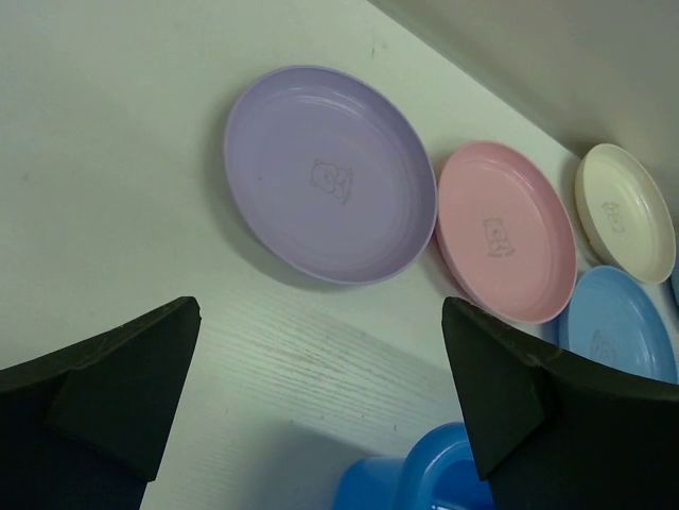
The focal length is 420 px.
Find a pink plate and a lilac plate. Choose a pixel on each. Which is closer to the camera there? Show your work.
Pink plate: at (503, 227), depth ≈ 45.1 cm
Lilac plate: at (331, 174), depth ≈ 36.9 cm
Compare the depths: 36.9 < 45.1
Closer: lilac plate
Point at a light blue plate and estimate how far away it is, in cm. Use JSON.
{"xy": [611, 324], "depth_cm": 49.5}
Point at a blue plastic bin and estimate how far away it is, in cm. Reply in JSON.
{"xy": [437, 477], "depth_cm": 20.1}
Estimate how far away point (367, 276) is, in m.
0.347
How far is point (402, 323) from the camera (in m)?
0.365
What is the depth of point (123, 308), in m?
0.271
